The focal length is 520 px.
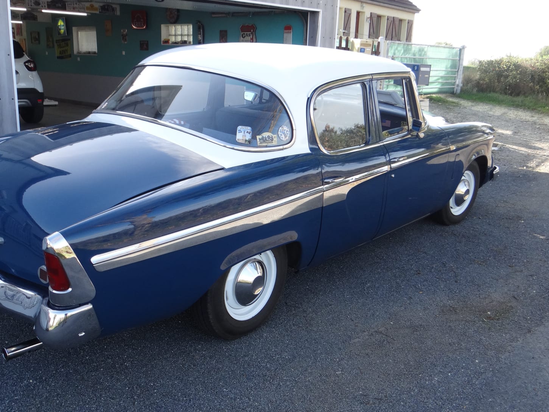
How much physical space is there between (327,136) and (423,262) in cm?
170

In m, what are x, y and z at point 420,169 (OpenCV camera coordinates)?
(1.19, -0.30, 4.23)

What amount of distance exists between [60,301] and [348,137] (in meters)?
2.20

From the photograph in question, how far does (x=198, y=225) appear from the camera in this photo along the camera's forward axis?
260 cm

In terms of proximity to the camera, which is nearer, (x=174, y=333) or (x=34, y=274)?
(x=34, y=274)

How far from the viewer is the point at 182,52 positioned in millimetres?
3909

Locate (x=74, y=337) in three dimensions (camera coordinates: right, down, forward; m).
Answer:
(-0.90, 0.59, 2.31)

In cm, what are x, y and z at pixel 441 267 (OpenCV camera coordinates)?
(143, 53, 443)

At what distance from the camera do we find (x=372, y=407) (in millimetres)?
2653

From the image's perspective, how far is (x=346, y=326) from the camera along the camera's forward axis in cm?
342

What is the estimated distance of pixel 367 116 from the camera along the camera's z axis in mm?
3792

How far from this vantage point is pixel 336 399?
2695mm

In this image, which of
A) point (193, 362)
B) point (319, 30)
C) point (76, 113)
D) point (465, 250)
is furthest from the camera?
point (76, 113)

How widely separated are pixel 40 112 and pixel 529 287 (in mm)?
9804

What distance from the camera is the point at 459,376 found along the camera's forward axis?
2952 mm

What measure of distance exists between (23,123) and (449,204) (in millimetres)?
9348

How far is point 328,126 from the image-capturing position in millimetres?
3511

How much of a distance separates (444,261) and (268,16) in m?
8.28

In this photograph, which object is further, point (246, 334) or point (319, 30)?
point (319, 30)

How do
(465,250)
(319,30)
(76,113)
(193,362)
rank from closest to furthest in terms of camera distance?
(193,362), (465,250), (319,30), (76,113)

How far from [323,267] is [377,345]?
1.18 meters

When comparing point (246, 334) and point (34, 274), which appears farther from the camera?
point (246, 334)

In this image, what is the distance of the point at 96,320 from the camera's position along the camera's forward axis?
2354 mm
